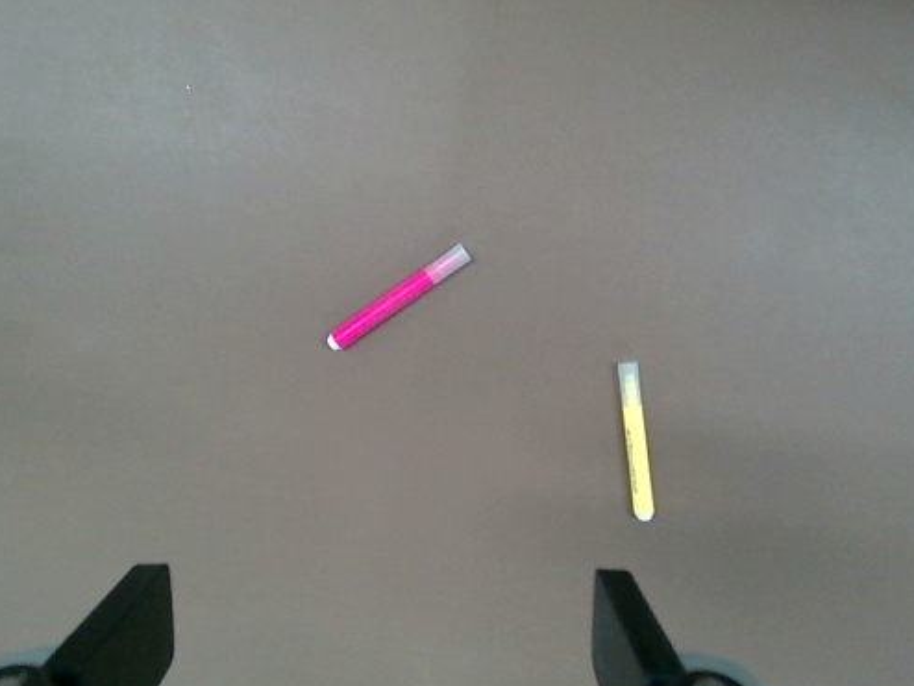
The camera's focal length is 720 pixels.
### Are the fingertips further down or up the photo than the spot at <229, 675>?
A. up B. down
A

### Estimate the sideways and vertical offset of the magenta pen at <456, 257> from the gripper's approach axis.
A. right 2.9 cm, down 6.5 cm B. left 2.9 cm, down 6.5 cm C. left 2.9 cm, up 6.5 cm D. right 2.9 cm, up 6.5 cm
D

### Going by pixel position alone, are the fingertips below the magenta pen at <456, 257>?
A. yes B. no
A

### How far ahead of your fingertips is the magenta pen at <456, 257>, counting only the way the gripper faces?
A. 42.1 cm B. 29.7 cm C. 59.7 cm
A

